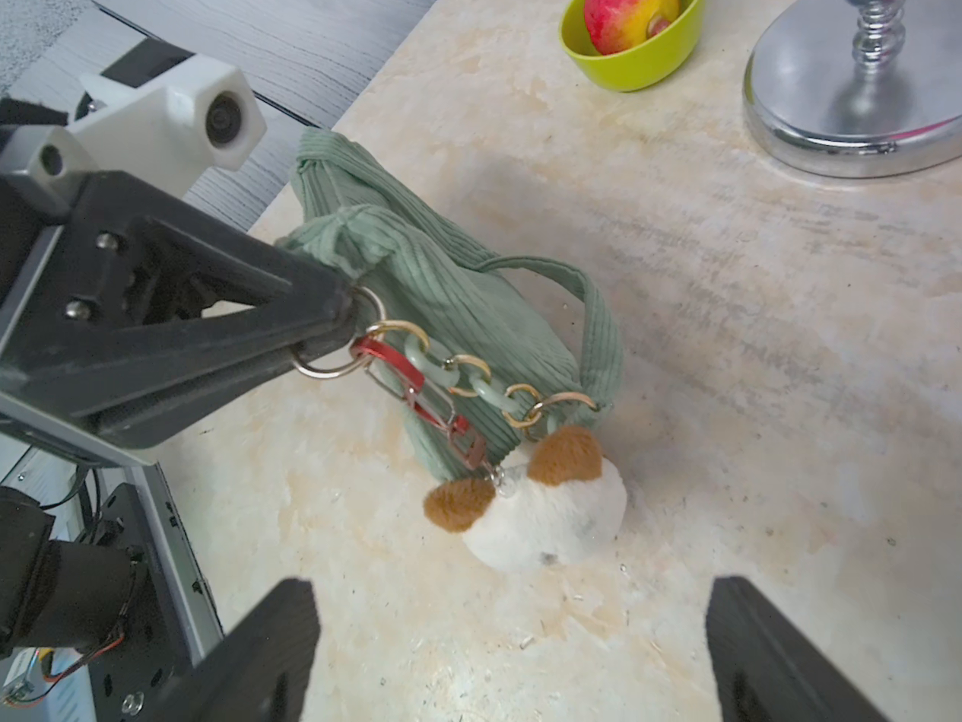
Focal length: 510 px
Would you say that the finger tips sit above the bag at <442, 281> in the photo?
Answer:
no
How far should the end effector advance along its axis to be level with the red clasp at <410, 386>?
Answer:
7.2 cm
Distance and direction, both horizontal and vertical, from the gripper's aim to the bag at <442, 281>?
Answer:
left: 2.5 cm, up: 1.0 cm
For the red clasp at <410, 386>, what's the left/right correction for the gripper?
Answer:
left: 3.4 cm
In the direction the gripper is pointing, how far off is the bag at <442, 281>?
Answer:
9.8 cm
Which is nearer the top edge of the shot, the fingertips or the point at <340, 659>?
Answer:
the fingertips
